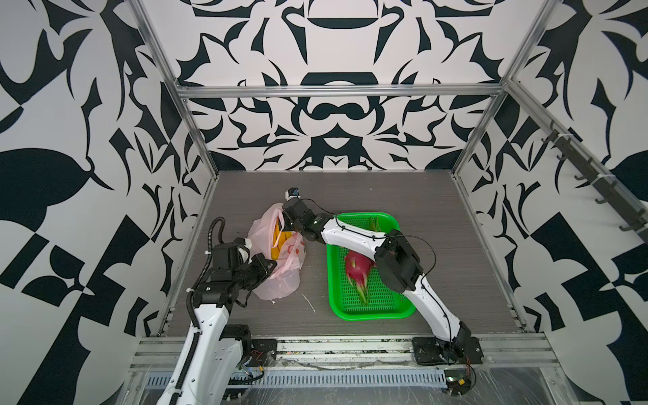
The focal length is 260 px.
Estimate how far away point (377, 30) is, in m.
0.818
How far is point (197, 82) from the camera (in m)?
0.945
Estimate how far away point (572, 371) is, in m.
0.721
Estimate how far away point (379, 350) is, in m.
0.766
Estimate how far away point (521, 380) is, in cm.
71.3
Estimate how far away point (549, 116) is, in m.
0.764
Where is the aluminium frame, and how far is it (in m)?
(534, 354), 0.762 m
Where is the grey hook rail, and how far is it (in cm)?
(615, 196), 56.1 cm
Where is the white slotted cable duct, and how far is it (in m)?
(303, 378), 0.717 m
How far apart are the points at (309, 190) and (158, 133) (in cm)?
64.2
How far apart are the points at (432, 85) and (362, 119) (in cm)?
29.0
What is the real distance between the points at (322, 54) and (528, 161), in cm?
78.0
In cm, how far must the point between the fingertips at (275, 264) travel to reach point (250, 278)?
13.2
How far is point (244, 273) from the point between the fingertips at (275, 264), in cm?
14.7
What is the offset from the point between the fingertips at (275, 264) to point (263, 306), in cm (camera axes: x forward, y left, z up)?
4.5, 4.9, -15.5
